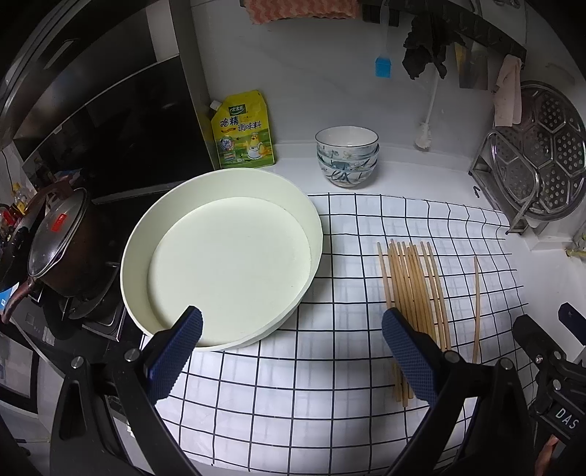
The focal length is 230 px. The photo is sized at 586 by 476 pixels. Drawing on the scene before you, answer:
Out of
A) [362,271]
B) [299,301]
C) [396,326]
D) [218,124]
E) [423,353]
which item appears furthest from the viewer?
[218,124]

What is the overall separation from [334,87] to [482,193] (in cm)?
45.4

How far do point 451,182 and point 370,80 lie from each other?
0.31 m

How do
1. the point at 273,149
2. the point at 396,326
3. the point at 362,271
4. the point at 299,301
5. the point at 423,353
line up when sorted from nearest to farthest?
the point at 423,353, the point at 396,326, the point at 299,301, the point at 362,271, the point at 273,149

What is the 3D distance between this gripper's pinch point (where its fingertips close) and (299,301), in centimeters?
9.4

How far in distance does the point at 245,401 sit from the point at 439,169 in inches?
25.20

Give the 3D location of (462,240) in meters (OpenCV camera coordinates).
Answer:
(0.326, -0.011, 0.342)

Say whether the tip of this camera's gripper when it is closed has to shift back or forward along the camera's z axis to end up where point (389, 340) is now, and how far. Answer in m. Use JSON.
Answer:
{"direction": "back", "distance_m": 0.031}

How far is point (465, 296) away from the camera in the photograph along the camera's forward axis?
0.921ft

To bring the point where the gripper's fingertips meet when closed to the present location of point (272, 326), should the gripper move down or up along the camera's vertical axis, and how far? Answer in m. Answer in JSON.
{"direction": "down", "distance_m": 0.044}

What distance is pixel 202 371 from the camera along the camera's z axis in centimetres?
24.7

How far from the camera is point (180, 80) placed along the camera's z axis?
28.0cm

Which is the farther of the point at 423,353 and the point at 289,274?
the point at 289,274

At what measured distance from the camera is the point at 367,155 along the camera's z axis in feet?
1.15

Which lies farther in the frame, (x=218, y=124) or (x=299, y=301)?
(x=218, y=124)

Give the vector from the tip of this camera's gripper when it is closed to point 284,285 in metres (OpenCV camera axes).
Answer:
(-0.011, 0.017, 0.162)

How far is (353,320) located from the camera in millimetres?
282

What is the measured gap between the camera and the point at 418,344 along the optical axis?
0.245 feet

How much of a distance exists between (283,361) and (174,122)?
45.8 centimetres

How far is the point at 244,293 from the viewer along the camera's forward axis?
28.7cm

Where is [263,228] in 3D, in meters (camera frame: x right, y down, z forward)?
(-0.046, -0.028, 0.351)

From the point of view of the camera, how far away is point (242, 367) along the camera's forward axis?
25.2 cm

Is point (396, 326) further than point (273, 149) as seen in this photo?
No

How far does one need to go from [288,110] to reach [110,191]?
0.55 m

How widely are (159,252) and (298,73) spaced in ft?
1.40

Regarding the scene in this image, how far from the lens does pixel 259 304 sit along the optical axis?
0.28 m

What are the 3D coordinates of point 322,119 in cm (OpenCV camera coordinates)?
(6.3, -27.4, 43.1)
